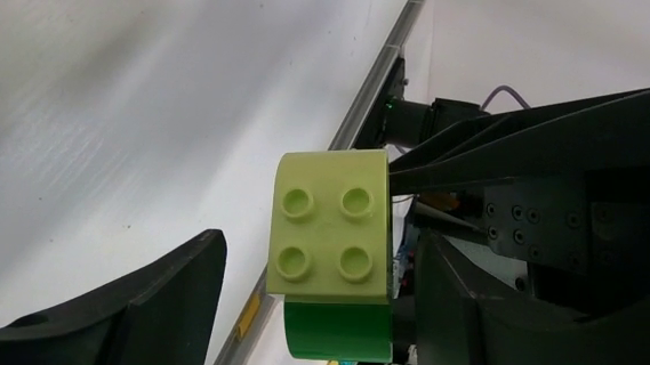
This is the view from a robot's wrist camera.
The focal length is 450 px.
Is the dark green lego at <339, 330> within a radius of 20 millimeters around the gripper fingertips? Reply YES or NO. Answer: NO
What is the distance that the fingertips are from the pale yellow-green lego at <332, 230>? In millimetres, please. Answer: about 31 millimeters
